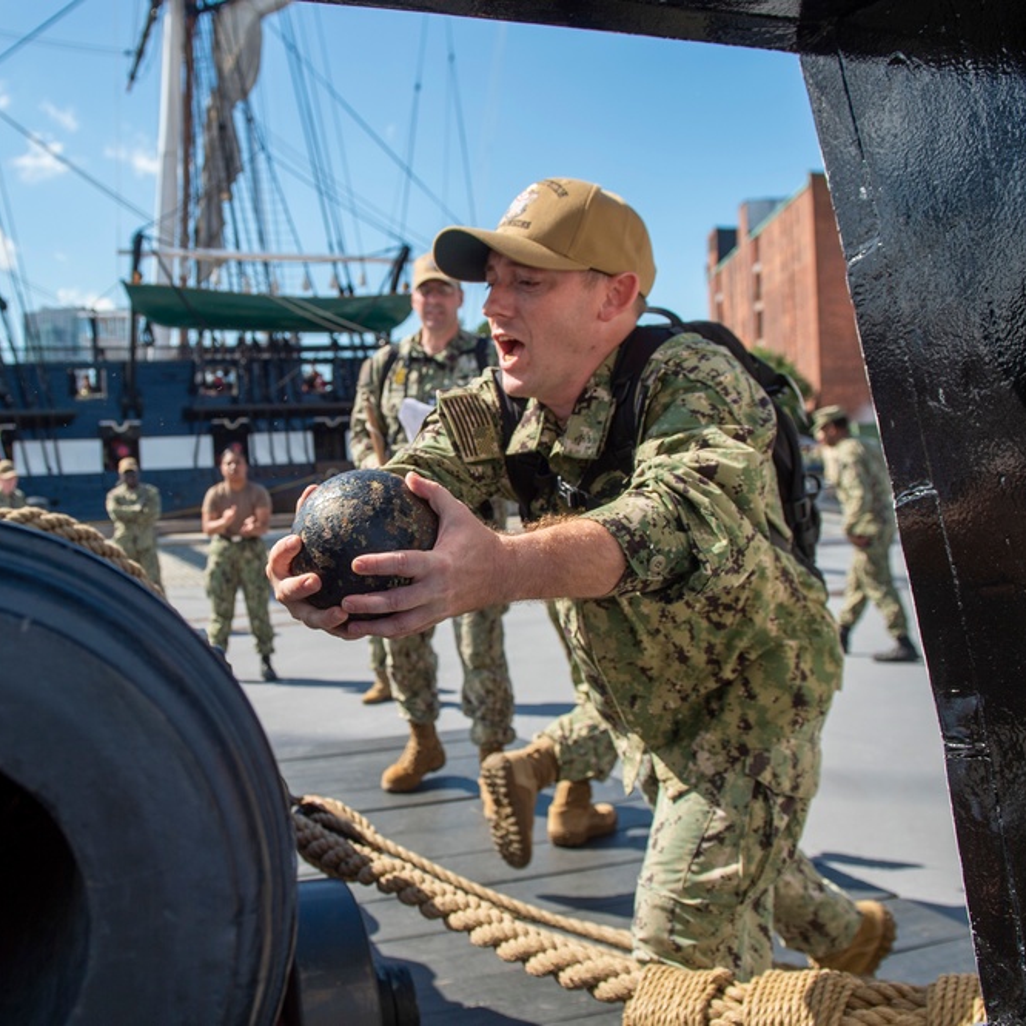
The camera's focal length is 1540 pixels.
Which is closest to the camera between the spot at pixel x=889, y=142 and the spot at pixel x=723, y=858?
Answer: The spot at pixel x=889, y=142
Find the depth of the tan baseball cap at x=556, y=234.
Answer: 188 cm
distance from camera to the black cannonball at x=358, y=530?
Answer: 140 cm
